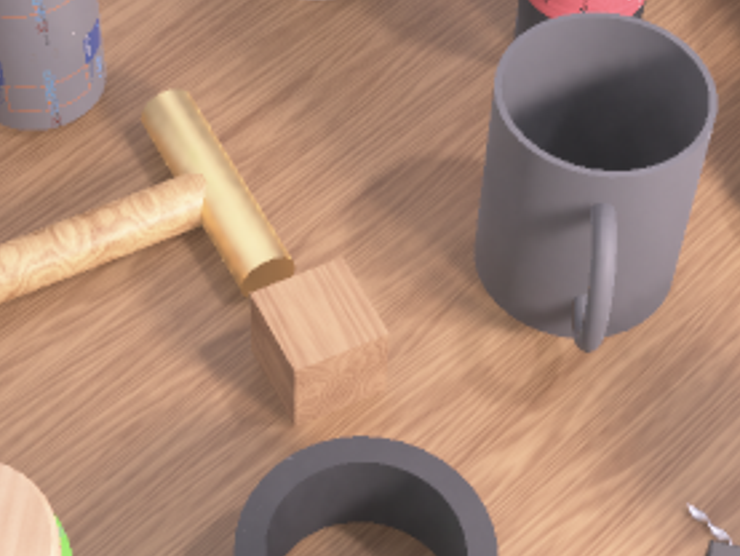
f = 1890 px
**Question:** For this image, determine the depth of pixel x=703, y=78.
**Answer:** 783 mm

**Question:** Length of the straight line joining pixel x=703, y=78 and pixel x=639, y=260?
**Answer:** 80 mm

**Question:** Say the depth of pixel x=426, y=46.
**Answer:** 940 mm

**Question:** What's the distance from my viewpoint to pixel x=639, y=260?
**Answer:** 801 mm

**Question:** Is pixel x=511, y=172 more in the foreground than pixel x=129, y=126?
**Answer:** yep

